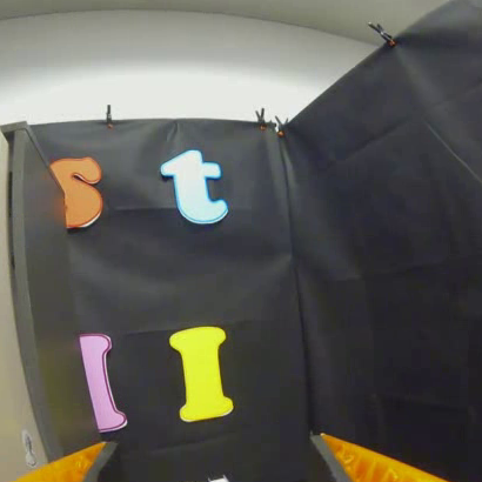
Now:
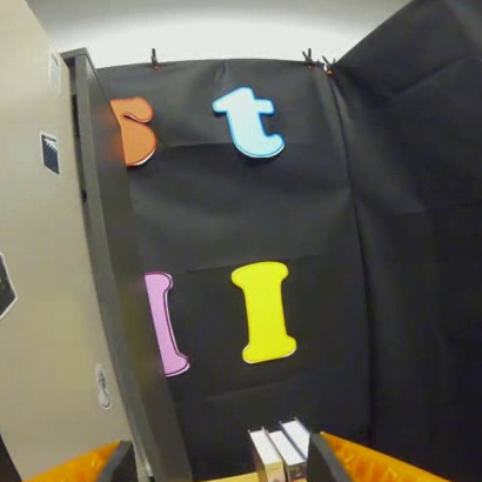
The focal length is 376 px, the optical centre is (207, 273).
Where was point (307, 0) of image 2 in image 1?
[268, 58]
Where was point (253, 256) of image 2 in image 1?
[192, 321]
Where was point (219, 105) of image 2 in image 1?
[166, 168]
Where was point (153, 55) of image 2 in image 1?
[108, 112]
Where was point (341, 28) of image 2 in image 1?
[298, 82]
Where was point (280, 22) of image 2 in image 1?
[238, 75]
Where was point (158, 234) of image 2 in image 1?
[97, 296]
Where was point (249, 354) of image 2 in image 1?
[186, 413]
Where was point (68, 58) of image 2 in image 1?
[8, 132]
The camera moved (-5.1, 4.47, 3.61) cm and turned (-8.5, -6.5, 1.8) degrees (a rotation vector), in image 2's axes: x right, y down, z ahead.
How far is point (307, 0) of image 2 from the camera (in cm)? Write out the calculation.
Same point in image 1: (268, 58)
Lens distortion: too large to triangulate
Depth by eye ~ 125.5 cm
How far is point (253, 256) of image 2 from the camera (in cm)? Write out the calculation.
Same point in image 1: (192, 321)
Lens distortion: too large to triangulate
Depth by eye ~ 108.8 cm
